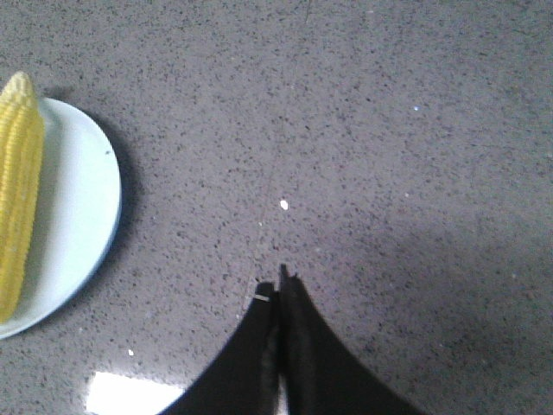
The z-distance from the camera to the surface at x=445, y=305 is 265 mm.
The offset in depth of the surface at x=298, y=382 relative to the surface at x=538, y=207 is -205 mm.
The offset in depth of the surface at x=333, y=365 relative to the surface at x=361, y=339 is -190 mm.
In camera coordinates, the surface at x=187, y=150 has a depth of 323 mm.
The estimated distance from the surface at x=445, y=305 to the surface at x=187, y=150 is 209 mm.
